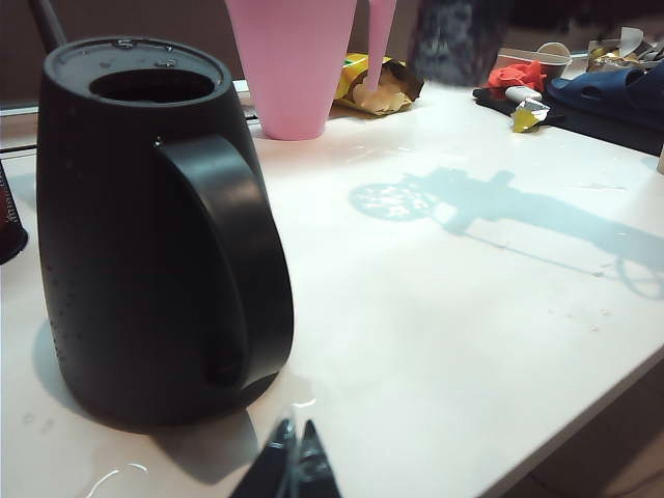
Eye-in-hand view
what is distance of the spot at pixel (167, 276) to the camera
Roughly 204mm from the viewpoint.
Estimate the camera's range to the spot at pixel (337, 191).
It's 510mm away.
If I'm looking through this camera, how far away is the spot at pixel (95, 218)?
195mm, roughly.
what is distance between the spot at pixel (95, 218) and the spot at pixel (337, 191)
Approximately 334mm.
